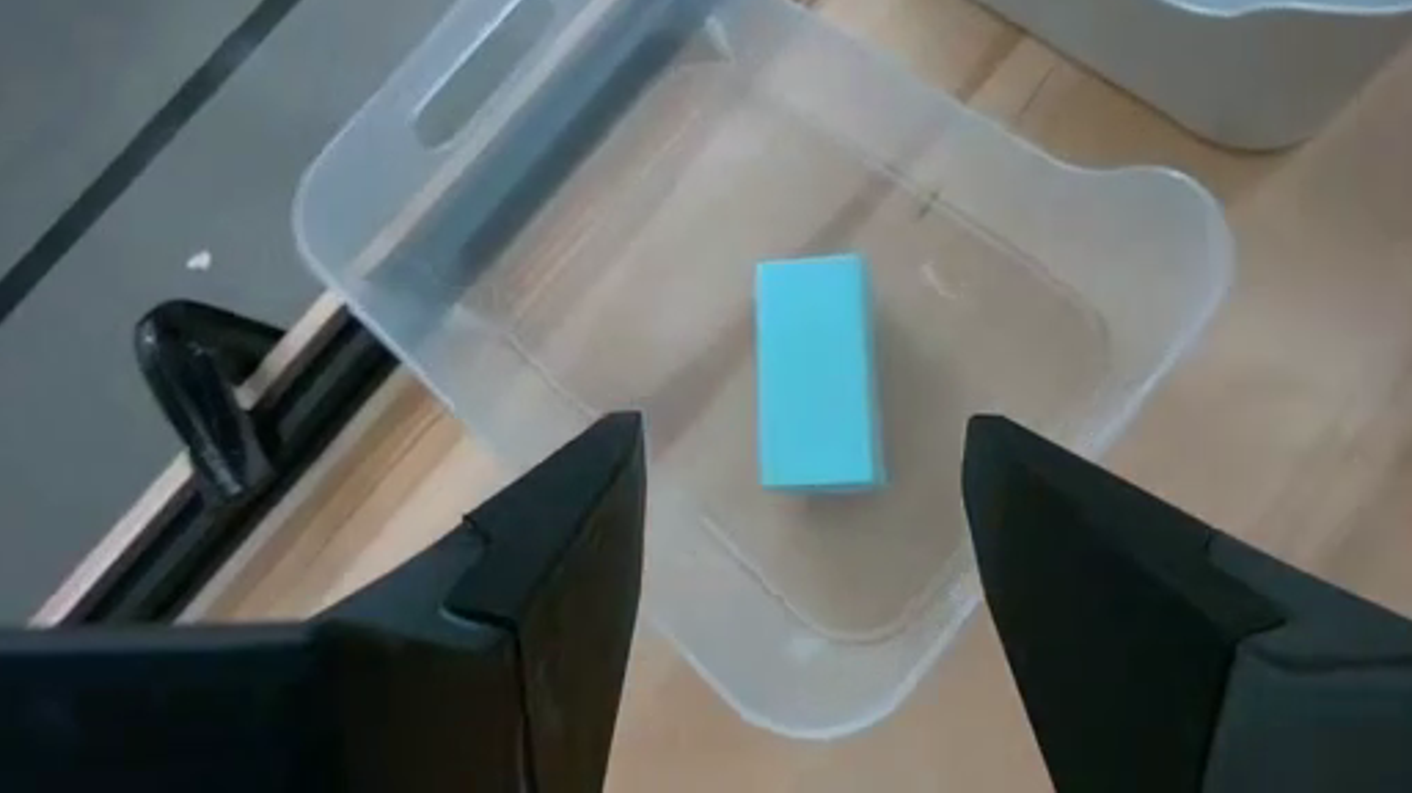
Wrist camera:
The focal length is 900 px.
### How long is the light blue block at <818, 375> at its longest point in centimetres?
Approx. 6 centimetres.

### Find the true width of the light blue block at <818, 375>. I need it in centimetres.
Approx. 3 centimetres.

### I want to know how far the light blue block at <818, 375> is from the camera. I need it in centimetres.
Approx. 23 centimetres.

